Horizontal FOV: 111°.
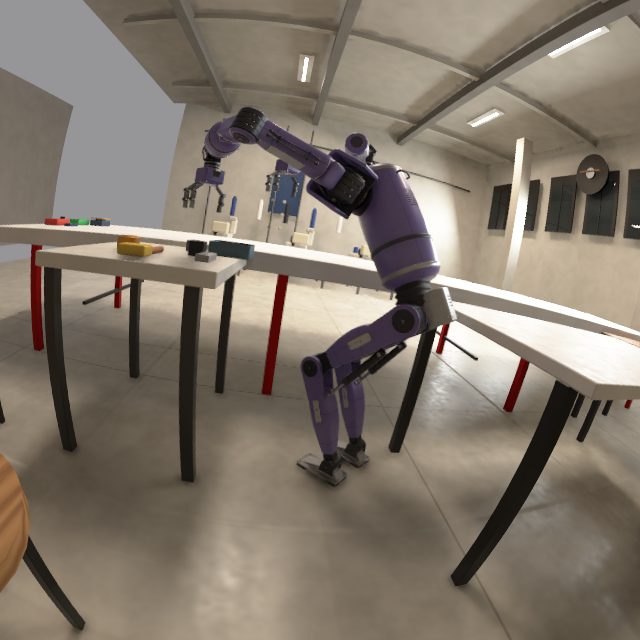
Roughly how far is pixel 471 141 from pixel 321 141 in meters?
4.096

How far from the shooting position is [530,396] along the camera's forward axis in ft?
8.396

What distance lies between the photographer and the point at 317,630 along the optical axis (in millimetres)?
603

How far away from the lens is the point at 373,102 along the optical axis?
6617mm

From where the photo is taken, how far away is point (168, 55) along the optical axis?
486.4 centimetres

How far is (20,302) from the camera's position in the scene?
243.2 centimetres

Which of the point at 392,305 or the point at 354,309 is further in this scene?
the point at 392,305

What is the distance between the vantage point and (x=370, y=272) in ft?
5.501

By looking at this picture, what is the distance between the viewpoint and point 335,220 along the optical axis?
8913mm

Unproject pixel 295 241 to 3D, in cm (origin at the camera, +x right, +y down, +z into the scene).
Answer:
(-50.3, -161.3, 667.6)

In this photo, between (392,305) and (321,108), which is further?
(321,108)

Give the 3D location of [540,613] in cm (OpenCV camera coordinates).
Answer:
(71.4, 95.1, 59.5)

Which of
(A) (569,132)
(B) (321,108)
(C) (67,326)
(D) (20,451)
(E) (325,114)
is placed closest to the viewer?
(D) (20,451)

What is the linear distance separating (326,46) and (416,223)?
568.6 centimetres

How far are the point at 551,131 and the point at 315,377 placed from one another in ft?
25.379

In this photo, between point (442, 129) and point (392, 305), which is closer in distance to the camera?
point (392, 305)

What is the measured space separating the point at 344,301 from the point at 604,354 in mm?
4831

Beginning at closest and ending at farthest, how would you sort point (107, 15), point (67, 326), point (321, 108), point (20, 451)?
point (20, 451) < point (67, 326) < point (107, 15) < point (321, 108)

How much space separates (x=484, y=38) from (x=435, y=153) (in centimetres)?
566.0

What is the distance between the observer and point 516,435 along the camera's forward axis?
71.99 inches

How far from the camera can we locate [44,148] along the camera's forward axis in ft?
21.537

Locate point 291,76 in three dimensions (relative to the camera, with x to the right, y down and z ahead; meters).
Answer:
(-0.621, -5.307, 5.863)

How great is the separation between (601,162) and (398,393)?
641.9cm
